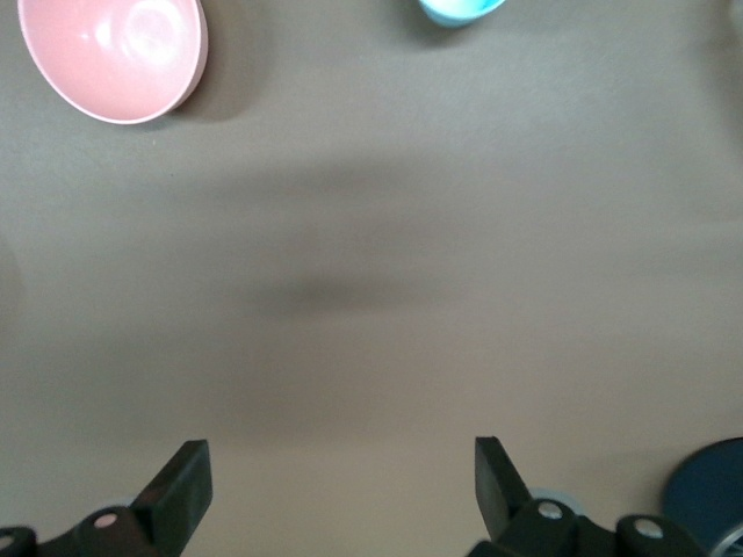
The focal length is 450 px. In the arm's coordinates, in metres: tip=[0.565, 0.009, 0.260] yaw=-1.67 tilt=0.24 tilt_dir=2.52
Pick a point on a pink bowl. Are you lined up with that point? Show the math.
Pink bowl: at (110, 52)
Where the gripper would land: (393, 255)
Gap right in the image: about -0.230 m
Gap up in the image: about 0.173 m
Image right, in the arm's axes = (cos(yaw), sin(yaw)) = (cos(-1.67), sin(-1.67)) = (-0.099, -0.995)
Image up, in the arm's axes = (-sin(yaw), cos(yaw)) = (0.995, -0.099)
Move = gap right * image right + gap up * image up = -0.230 * (-0.099, -0.995) + 0.173 * (0.995, -0.099) = (0.195, 0.212) m
Goal = tip + move = (0.565, 0.009) + (0.195, 0.212) = (0.760, 0.221) m
Length of the move = sqrt(0.195^2 + 0.212^2) = 0.288 m
Lined up (within 0.02 m)? 0.288 >= 0.02, so no
